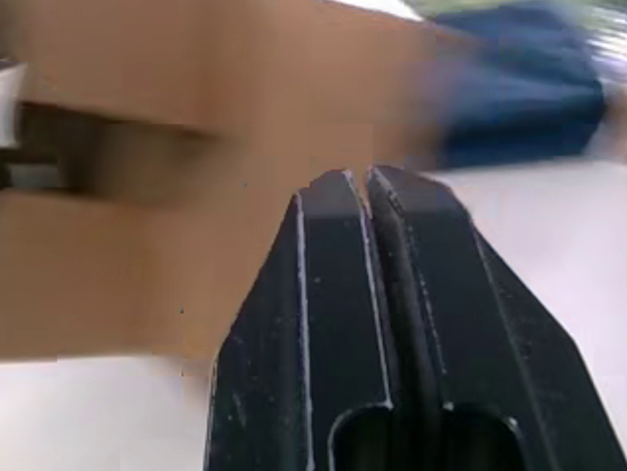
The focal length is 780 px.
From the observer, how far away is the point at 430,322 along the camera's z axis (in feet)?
0.22

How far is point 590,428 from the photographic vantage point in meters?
0.06

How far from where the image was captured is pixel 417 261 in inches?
2.86

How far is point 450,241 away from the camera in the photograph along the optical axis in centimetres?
7.5

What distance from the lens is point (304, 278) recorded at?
2.83 inches

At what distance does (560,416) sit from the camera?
0.06 metres

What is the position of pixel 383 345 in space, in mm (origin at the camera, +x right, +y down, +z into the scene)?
(6, 9, 67)

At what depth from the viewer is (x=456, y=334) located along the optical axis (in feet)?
0.22

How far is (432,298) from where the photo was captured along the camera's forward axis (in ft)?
0.23

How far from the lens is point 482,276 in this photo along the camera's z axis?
0.07 m

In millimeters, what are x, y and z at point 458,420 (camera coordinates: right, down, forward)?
(11, 14, 63)

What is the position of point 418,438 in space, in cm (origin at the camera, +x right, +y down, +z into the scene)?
(0.9, 1.7, 6.6)
